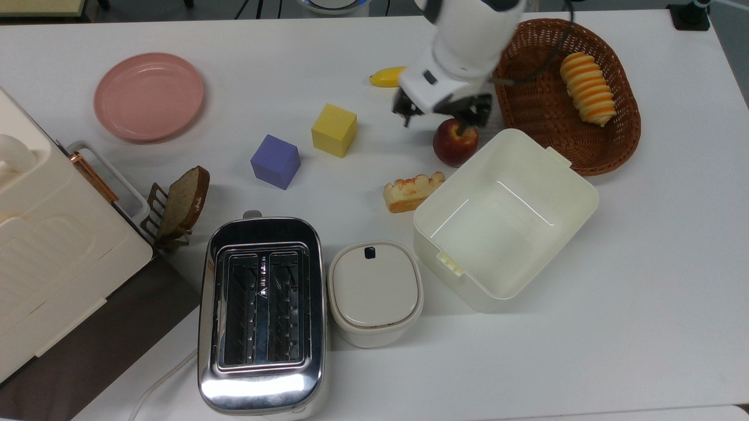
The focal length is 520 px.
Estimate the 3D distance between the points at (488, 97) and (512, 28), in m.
0.208
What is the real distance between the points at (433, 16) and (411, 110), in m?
0.203
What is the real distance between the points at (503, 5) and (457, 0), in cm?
5.1
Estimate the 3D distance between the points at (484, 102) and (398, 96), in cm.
13.1
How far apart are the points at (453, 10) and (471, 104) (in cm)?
22.0
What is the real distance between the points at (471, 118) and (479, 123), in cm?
1.6
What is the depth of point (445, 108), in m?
0.750
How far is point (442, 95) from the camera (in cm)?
67.0
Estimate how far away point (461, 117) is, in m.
0.809
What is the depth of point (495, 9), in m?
0.553
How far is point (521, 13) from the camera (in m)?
0.571
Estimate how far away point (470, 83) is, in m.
0.671
